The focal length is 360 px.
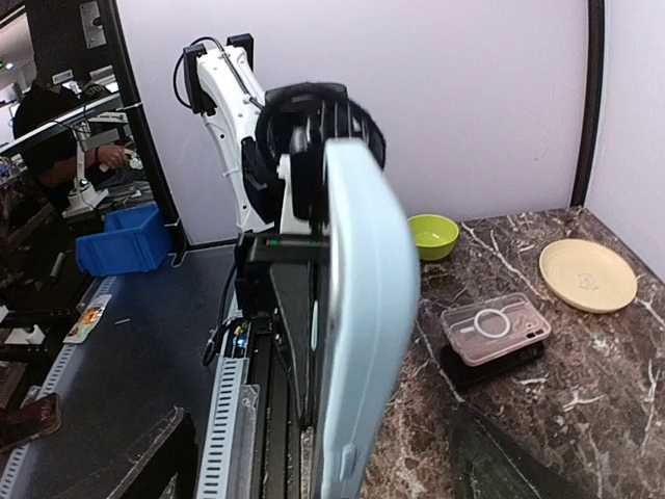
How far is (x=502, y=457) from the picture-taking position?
2.55 inches

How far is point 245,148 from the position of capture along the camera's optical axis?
31.1 centimetres

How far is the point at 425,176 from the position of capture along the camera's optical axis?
0.748m

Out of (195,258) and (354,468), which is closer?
(354,468)

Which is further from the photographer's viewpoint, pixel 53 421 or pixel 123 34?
pixel 123 34

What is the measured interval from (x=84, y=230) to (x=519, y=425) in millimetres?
1376

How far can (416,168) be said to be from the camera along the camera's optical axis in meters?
0.738

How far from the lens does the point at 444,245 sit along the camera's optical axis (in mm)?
608

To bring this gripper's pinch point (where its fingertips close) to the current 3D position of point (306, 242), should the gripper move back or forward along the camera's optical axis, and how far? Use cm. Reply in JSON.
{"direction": "forward", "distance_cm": 9.8}

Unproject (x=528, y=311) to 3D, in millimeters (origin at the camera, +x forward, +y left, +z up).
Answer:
(477, -313, -93)

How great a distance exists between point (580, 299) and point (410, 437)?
0.377 meters

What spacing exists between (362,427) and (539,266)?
657mm

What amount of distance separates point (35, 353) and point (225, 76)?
64.9 cm

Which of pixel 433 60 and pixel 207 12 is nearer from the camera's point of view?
pixel 207 12

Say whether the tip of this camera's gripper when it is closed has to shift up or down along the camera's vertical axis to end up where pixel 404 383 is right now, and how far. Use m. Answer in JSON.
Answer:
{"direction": "down", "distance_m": 0.126}

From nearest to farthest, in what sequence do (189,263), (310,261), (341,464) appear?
(341,464)
(310,261)
(189,263)

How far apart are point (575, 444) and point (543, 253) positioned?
1.191 ft

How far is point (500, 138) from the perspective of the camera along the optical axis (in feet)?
2.308

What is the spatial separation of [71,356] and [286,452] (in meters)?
0.472

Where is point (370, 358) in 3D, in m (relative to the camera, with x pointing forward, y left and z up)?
(0.055, -0.008, -0.017)

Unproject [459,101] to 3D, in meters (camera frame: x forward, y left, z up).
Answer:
(0.657, -0.283, 0.308)

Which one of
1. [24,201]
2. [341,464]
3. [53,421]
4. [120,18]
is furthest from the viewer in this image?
[24,201]

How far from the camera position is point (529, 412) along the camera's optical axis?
370 millimetres

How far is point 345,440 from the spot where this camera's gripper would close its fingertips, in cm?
2.9

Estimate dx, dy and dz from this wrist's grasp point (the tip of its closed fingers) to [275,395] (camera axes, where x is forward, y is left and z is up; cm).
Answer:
(36.4, 6.5, -14.6)

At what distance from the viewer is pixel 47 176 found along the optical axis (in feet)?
3.667

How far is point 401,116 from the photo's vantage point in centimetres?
67.5
